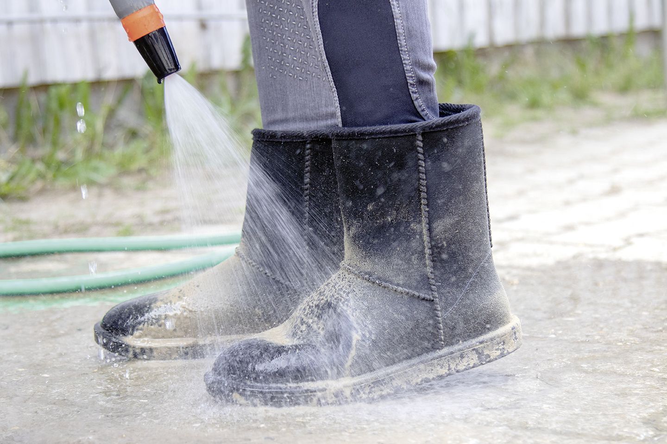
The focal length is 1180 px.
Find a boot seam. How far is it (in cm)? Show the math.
Position in the image: (427, 235)
Edges: (417, 135), (441, 345)
Span in pixels = √((441 - 417)² + (345 - 135)²) = 211 px
Actual span ≈ 18.4 cm
Depth = focal length × actual span / span in pixels = 1180 × 18.4 / 211 = 102.9 cm
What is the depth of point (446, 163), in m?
1.02
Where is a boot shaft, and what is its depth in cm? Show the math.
Position in the image: (418, 204)
Edges: (405, 124), (443, 308)
Span in pixels = √((443 - 405)² + (308 - 124)²) = 188 px
Actual span ≈ 16.4 cm
Depth = focal length × actual span / span in pixels = 1180 × 16.4 / 188 = 102.9 cm
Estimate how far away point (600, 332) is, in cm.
116.8
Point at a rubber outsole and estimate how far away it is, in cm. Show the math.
Position in the image: (378, 377)
Edges: (210, 393), (519, 345)
Span in pixels = √((519 - 210)² + (393 - 345)²) = 313 px
Actual span ≈ 27.1 cm
Depth = focal length × actual span / span in pixels = 1180 × 27.1 / 313 = 102.2 cm
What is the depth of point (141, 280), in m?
1.44
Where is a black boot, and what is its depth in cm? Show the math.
Position in the image: (392, 275)
Edges: (306, 401), (477, 107)
Span in pixels = √((477 - 306)² + (401 - 107)²) = 340 px
Actual span ≈ 29.7 cm
Depth = focal length × actual span / span in pixels = 1180 × 29.7 / 340 = 103.1 cm
